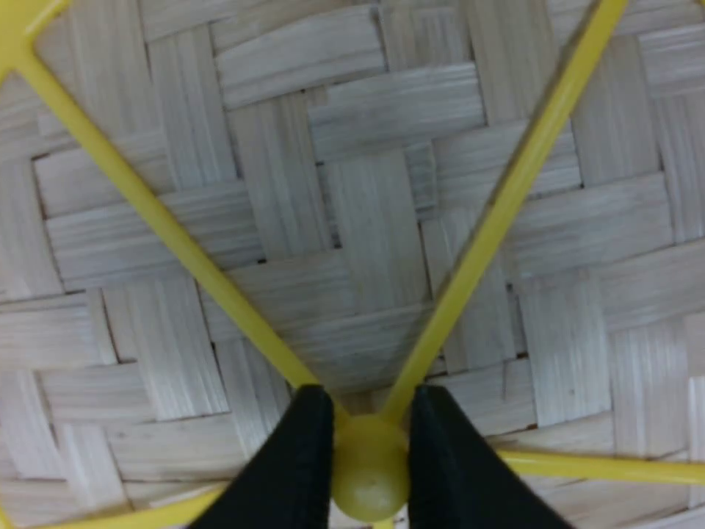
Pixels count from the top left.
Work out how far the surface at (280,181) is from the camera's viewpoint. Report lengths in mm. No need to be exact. About 130 mm
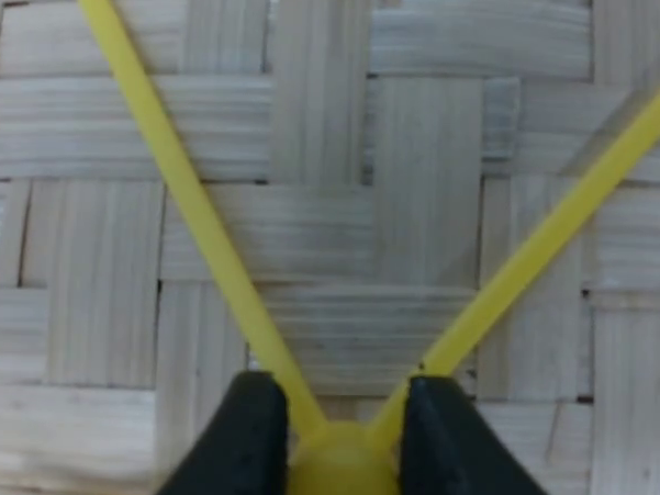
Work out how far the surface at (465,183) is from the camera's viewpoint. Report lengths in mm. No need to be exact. About 117 mm
